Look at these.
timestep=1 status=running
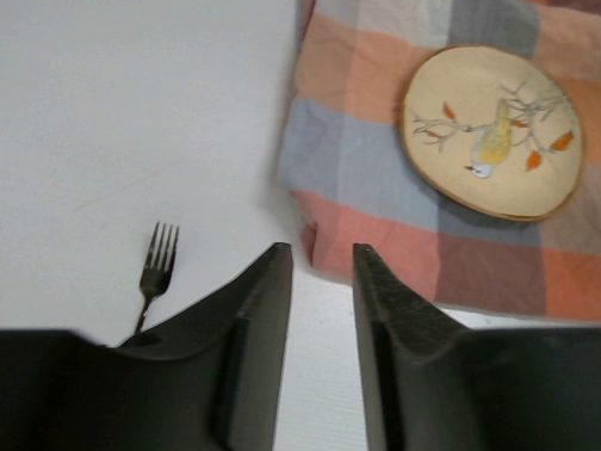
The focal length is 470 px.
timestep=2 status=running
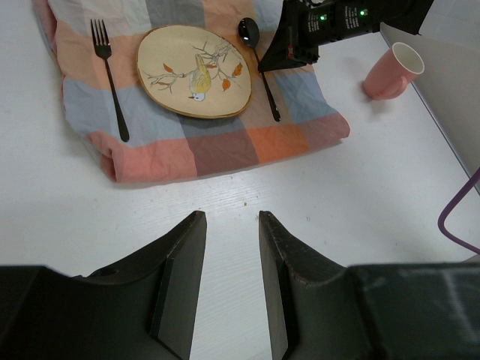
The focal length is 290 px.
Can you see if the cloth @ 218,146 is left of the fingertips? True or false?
true
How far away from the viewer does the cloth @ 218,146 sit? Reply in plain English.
Looks like 17.7in.
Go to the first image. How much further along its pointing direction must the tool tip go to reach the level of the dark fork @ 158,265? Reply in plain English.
The dark fork @ 158,265 is 4.7in ahead.
